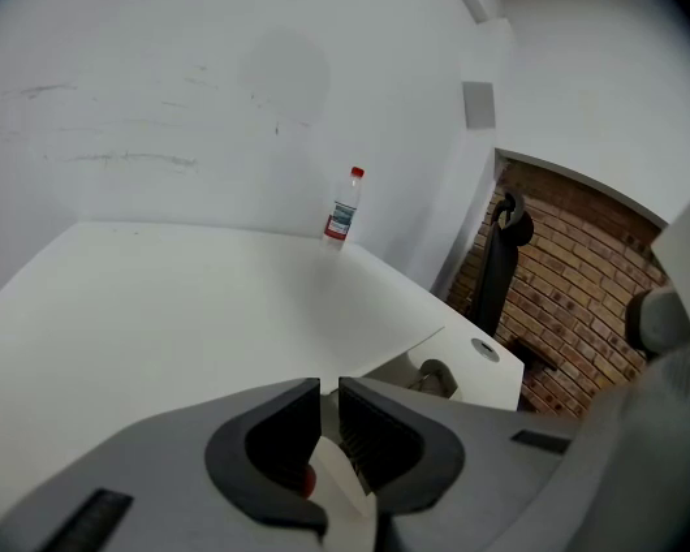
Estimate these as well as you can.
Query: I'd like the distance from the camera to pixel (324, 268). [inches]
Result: 16.0 inches.
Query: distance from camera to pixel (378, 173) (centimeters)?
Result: 61.2 centimeters.
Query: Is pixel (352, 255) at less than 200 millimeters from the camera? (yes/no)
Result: No.
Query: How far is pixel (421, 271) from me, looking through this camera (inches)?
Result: 38.7 inches.
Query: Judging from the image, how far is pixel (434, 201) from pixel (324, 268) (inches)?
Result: 29.8 inches.
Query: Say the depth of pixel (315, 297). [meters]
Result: 0.298 meters.
